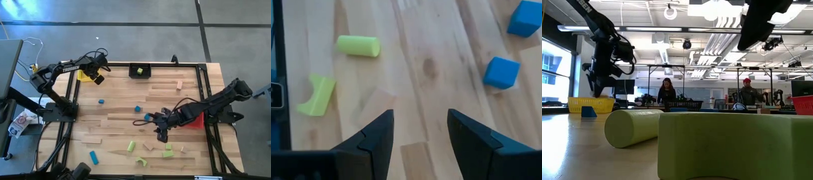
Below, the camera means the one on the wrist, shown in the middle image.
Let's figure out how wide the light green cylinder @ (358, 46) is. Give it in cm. It's about 2.9 cm across.
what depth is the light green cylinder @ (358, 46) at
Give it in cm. The depth is 25.2 cm.
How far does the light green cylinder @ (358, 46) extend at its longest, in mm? 68 mm end to end.
